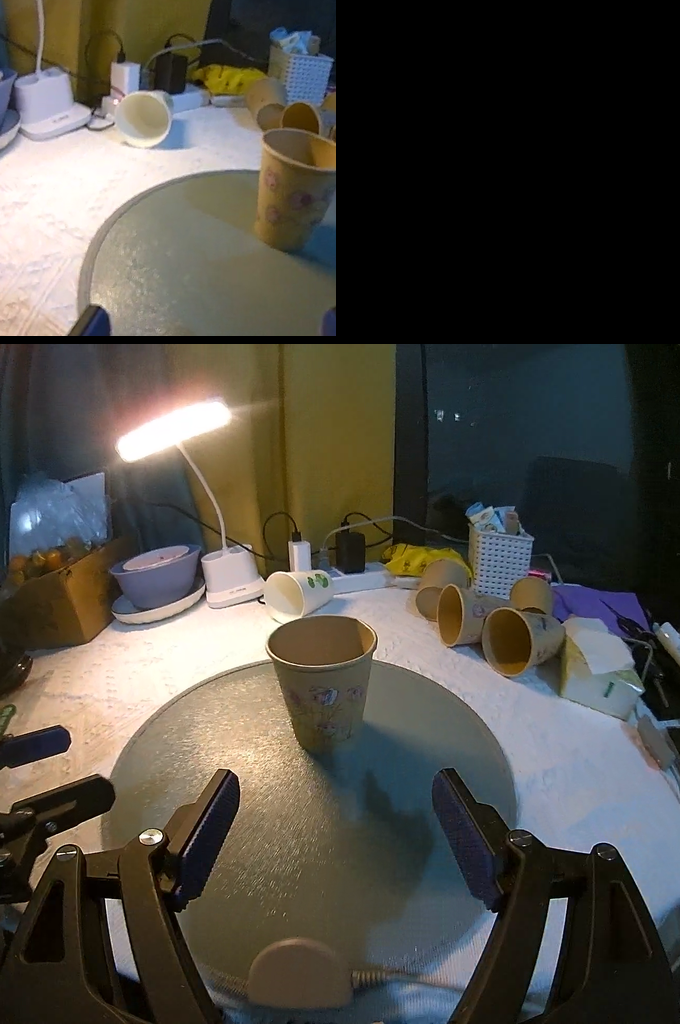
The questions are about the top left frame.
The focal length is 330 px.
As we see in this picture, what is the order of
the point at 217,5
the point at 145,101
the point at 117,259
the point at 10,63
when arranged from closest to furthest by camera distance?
1. the point at 117,259
2. the point at 145,101
3. the point at 10,63
4. the point at 217,5

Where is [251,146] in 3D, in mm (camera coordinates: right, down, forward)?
(112, -31, 435)

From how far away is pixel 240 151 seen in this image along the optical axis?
418mm

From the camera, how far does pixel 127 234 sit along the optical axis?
0.26m

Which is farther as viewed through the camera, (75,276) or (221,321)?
(75,276)

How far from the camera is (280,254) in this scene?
9.59 inches

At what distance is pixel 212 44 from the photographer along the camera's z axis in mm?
596

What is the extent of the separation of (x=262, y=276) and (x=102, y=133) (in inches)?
12.09

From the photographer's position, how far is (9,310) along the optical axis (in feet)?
0.62

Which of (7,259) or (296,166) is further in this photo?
(7,259)

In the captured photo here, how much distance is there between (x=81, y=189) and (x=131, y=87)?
219 millimetres

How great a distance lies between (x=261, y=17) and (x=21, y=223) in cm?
66.7

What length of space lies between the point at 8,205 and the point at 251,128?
14.30 inches

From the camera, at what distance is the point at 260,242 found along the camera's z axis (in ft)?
0.84

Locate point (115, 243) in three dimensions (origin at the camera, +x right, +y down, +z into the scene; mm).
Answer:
(-42, 58, 252)

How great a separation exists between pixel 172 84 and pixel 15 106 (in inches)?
9.83

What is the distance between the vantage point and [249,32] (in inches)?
26.96

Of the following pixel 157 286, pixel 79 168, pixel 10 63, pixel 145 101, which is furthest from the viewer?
pixel 10 63

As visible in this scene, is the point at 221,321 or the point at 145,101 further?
the point at 145,101

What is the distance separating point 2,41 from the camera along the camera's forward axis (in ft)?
1.38

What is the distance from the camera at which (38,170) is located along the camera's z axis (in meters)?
0.35

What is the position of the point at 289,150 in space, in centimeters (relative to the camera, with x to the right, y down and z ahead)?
(10.1, -1.7, 26.0)

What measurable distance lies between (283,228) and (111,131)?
29.4cm
